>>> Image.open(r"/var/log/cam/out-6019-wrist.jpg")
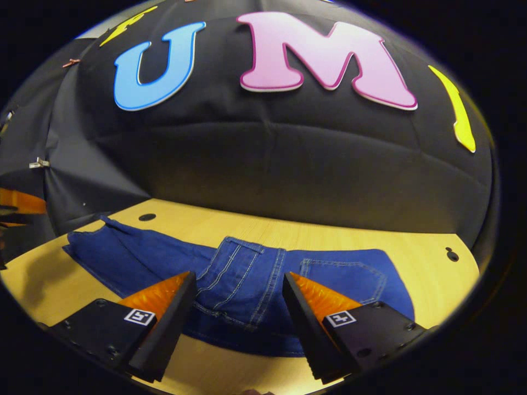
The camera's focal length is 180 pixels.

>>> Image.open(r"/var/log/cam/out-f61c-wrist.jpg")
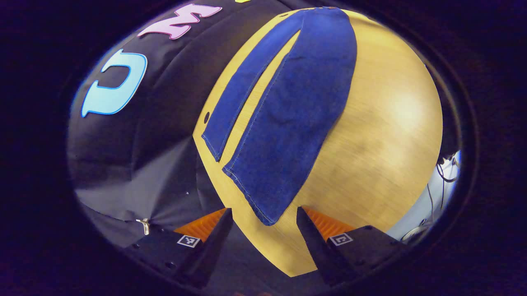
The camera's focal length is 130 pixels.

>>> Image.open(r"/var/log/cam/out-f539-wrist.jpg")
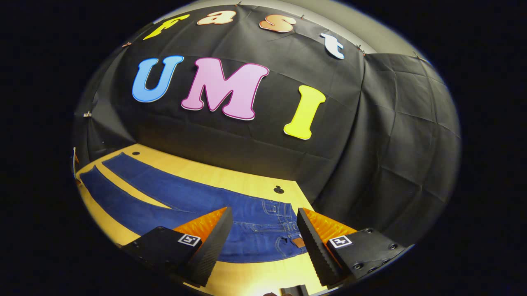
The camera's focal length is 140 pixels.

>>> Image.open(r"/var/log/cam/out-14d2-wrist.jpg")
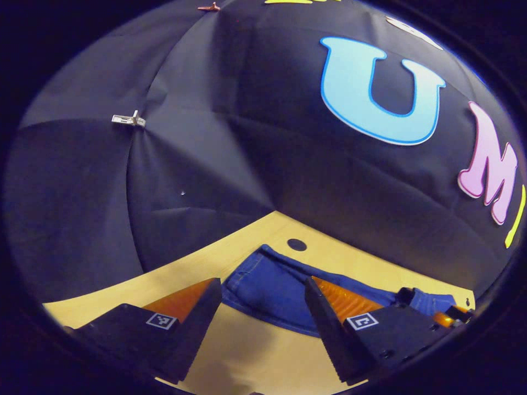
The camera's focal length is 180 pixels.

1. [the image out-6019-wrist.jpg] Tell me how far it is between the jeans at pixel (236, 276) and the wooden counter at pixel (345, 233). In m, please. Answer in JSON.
{"value_m": 0.292}
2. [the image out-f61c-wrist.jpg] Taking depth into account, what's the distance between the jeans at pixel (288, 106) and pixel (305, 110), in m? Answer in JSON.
{"value_m": 0.033}
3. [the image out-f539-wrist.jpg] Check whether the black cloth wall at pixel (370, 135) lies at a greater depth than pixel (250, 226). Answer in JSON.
{"value": true}
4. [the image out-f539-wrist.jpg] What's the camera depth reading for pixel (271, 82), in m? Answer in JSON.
{"value_m": 0.502}
